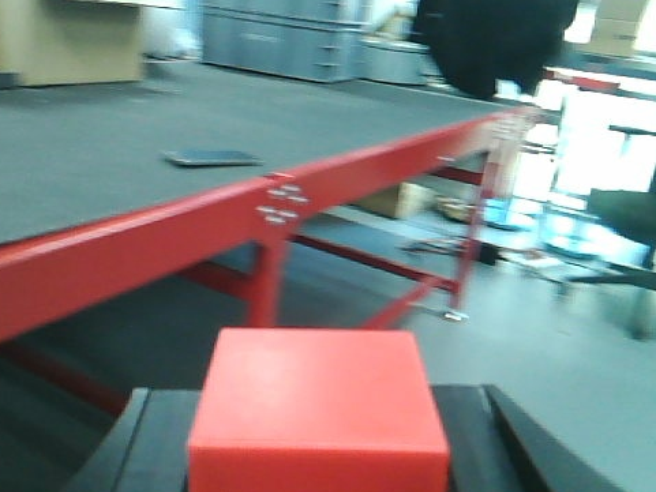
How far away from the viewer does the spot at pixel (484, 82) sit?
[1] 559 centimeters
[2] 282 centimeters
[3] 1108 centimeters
2
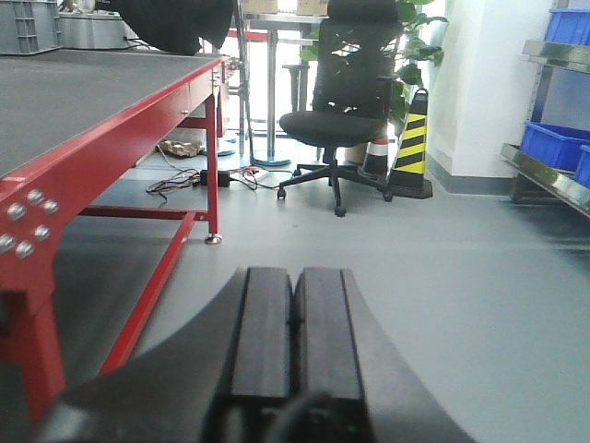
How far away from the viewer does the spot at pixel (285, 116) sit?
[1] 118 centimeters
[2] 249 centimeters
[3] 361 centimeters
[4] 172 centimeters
2
